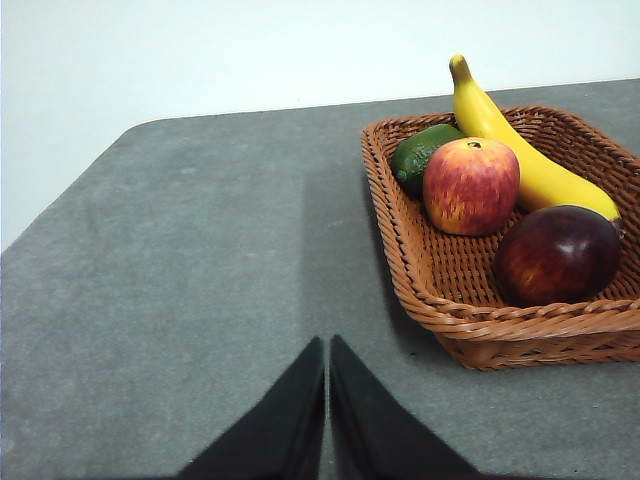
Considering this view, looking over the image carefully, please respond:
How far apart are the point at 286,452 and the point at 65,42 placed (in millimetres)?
732

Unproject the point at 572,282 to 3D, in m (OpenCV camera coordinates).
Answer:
(0.133, 0.023, 0.247)

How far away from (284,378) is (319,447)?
27 millimetres

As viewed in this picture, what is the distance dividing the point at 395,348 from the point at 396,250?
0.06 metres

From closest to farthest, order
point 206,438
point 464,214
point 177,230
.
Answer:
point 206,438
point 464,214
point 177,230

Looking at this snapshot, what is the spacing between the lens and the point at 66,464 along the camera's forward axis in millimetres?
226

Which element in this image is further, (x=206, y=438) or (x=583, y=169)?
(x=583, y=169)

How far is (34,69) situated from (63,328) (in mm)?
512

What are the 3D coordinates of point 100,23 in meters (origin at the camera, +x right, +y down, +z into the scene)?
(-0.309, -0.296, 0.620)

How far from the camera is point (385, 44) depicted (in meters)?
0.66

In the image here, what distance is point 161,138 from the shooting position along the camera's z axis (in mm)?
633

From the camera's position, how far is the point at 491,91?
698 millimetres

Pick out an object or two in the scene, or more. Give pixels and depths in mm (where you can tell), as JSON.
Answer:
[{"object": "green fruit", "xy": [421, 154], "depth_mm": 379}, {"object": "plum", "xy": [558, 254], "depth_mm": 248}, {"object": "banana", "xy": [519, 150]}]

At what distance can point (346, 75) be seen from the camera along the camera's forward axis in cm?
67.7

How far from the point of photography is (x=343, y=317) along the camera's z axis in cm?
30.1

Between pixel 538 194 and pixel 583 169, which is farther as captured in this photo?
pixel 583 169

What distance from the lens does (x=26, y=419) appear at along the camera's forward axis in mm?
251

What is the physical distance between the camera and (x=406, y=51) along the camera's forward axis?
0.66 m
